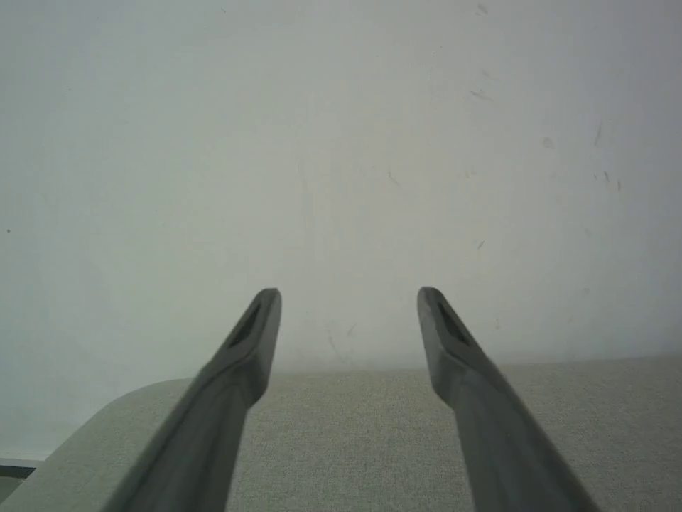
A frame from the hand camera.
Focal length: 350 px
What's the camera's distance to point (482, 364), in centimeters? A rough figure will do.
roughly 8 centimeters
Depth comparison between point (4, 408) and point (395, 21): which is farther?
point (4, 408)
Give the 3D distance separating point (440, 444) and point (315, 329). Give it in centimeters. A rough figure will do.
roughly 30 centimeters
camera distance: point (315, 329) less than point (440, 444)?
no
